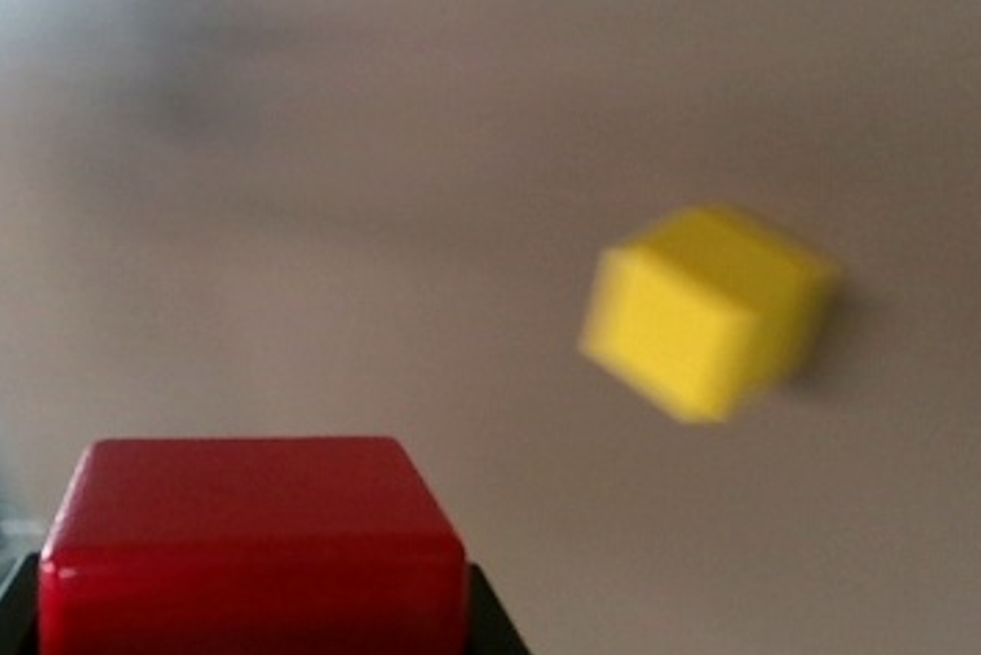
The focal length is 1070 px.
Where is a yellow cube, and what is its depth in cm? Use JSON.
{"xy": [706, 310], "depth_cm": 33.7}
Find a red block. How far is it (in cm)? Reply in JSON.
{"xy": [252, 601], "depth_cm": 12.3}
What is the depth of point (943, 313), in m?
0.324
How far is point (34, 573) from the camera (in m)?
0.147
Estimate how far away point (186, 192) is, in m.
0.707
